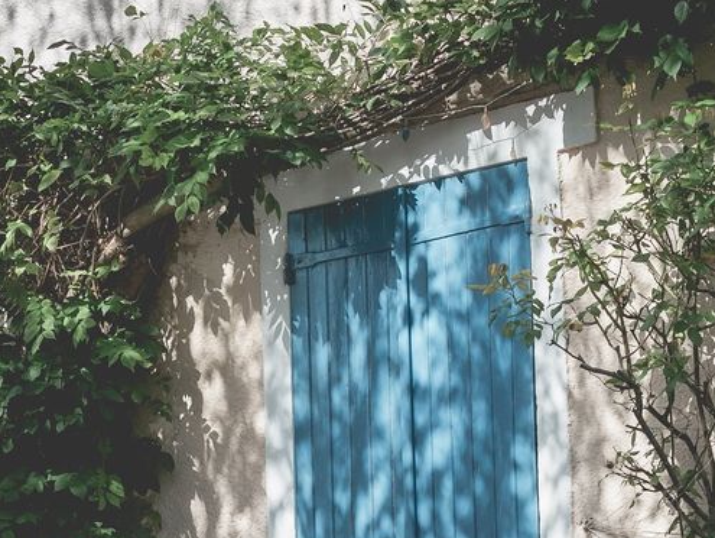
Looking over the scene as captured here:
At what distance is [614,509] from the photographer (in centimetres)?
729

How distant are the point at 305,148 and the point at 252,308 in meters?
0.84

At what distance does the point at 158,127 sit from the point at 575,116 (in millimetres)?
1757

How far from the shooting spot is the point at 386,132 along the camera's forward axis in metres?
8.26

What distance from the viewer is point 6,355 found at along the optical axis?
8.81 m

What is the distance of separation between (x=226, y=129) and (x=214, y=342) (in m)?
1.02

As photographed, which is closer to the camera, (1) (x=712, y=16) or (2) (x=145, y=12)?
(1) (x=712, y=16)

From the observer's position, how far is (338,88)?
27.1ft

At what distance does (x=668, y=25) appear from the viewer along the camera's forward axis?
731 cm

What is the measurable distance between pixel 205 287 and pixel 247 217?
568 millimetres

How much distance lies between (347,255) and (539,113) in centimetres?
105

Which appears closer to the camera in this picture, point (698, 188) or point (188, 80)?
point (698, 188)

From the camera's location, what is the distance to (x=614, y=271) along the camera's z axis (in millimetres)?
7386

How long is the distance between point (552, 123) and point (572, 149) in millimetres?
150

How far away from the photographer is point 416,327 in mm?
8028

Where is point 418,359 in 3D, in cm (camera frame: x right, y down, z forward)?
(24, 35, 799)

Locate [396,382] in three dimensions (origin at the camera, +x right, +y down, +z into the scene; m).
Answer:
(0.15, 0.45, 8.03)

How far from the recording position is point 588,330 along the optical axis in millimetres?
7474

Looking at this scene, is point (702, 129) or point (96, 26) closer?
point (702, 129)

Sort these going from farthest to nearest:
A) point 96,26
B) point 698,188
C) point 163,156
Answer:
point 96,26
point 163,156
point 698,188

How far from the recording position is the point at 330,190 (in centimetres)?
843

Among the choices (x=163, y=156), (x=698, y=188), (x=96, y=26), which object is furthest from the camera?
(x=96, y=26)

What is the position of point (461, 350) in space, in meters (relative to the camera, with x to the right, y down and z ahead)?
(0.40, 0.31, 7.85)
